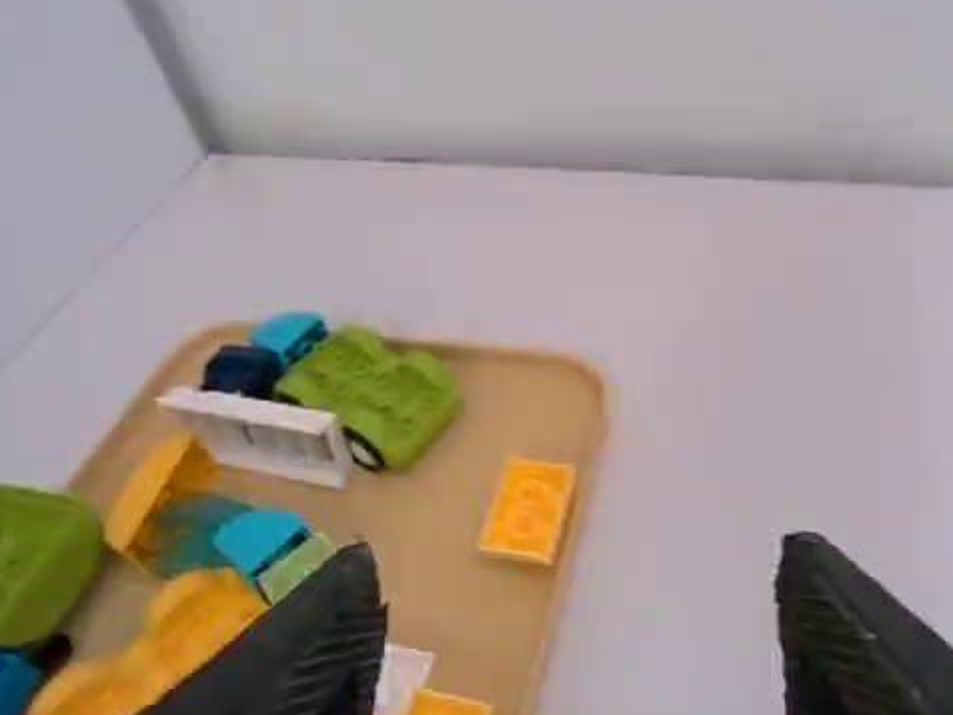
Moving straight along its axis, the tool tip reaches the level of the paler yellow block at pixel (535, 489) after 8.4 inches.
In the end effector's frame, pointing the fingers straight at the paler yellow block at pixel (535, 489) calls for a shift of 0.8 inches left and 6.5 inches down.
